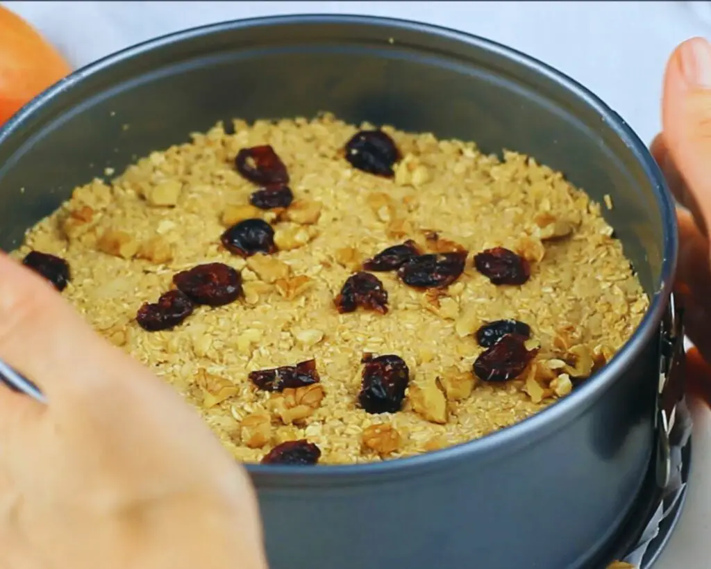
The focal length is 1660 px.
### I'm wondering how far the walnut piece @ (x=297, y=402) is from the raisin @ (x=286, y=376). Measure in mm. Tell me briefly.
Approximately 10 millimetres.

### I'm wondering how far the metal clasp on pan @ (x=669, y=385) is from the pressed oat base @ (x=321, y=260). Measure in mm. Tell me briefly.
Approximately 108 millimetres.

### I'm wondering how far the spot at (x=157, y=165) is from the spot at (x=65, y=96). Measure in mm. Tell me briefly.
Approximately 46 millimetres.

### I'm wondering how far the spot at (x=62, y=385) is from the spot at (x=624, y=210). Measure in mm. Tell me briefly.
Approximately 196 millimetres.

### the camera and the pressed oat base @ (x=321, y=260) less than 960 millimetres apart? (Y/N)
Y

### Estimate how far from the lens the raisin @ (x=286, y=376) is. Measure in mm. Tell me briefly.
It's 447 millimetres away.

